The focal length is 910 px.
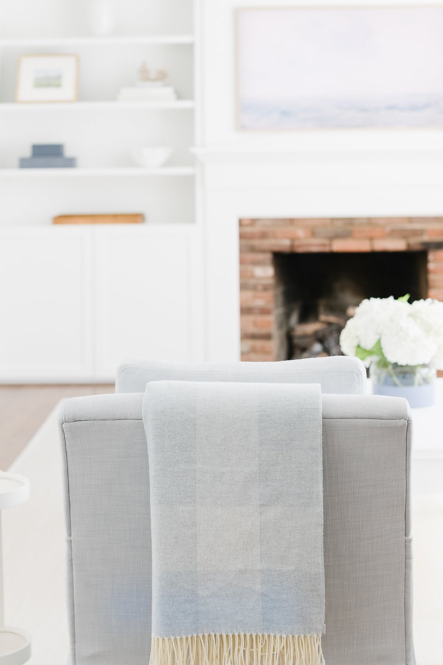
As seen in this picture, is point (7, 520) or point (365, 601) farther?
point (7, 520)

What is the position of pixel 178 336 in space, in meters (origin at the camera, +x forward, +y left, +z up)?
(5.77, 0.28, -0.03)

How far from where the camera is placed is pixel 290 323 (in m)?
6.16

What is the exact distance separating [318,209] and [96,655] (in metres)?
4.47

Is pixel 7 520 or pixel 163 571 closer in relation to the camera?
pixel 163 571

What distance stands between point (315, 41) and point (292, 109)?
44 cm

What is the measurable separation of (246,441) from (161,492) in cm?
15

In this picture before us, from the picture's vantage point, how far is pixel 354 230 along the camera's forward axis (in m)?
5.72

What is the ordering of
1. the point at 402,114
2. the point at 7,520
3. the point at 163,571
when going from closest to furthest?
the point at 163,571, the point at 7,520, the point at 402,114

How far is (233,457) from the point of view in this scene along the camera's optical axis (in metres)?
1.39

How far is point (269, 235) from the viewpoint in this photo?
18.8 feet

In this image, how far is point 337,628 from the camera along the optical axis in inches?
58.7

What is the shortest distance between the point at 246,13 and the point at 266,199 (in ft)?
3.74

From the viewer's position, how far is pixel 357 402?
1.45 meters

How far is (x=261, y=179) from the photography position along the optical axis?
224 inches

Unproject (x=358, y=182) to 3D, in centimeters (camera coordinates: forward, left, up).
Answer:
(566, -85, 93)

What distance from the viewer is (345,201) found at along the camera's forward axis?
5.69 meters

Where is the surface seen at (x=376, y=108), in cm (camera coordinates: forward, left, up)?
(565, -96, 138)

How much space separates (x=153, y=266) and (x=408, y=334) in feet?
10.7

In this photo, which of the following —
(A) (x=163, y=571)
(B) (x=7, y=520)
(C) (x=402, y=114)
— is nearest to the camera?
(A) (x=163, y=571)

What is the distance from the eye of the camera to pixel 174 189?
19.9ft

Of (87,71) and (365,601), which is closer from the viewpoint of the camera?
(365,601)

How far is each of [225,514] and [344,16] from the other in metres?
4.86
